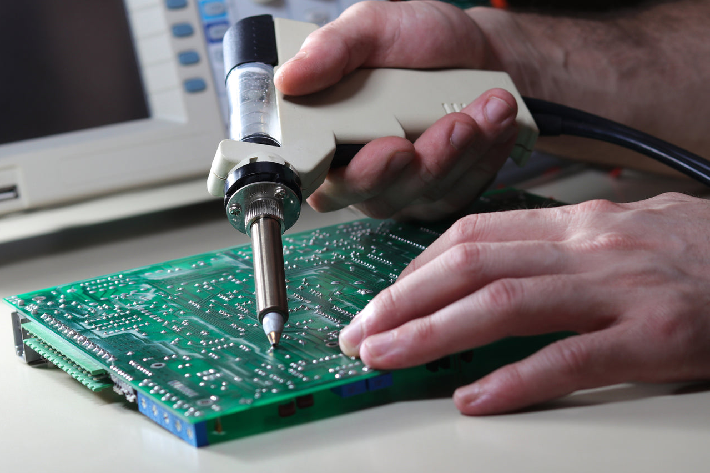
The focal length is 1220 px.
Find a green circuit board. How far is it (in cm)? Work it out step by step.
Pixel: (221, 332)
Endpoints: (17, 352), (546, 340)
Span in the image = sqrt((546 - 17)^2 + (352 - 340)^2) = 529 px
Actual span: about 21.8 cm
Depth = focal length * actual span / span in the image = 1220 * 21.8 / 529 = 50.3 cm
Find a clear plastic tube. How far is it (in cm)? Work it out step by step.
Pixel: (253, 104)
Endpoints: (246, 63), (258, 142)
Span in the image = sqrt((258 - 246)^2 + (142 - 63)^2) = 80 px
Actual span: about 3.7 cm
Depth = focal length * actual span / span in the image = 1220 * 3.7 / 80 = 56.4 cm
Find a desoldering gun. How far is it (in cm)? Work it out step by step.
Pixel: (313, 136)
Endpoints: (212, 194), (504, 73)
Span in the image = sqrt((504 - 212)^2 + (194 - 73)^2) = 316 px
Actual span: about 14.5 cm
Depth = focal length * actual span / span in the image = 1220 * 14.5 / 316 = 56.0 cm
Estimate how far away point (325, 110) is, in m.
0.568
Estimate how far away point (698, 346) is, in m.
0.448
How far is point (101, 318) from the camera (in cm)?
52.1
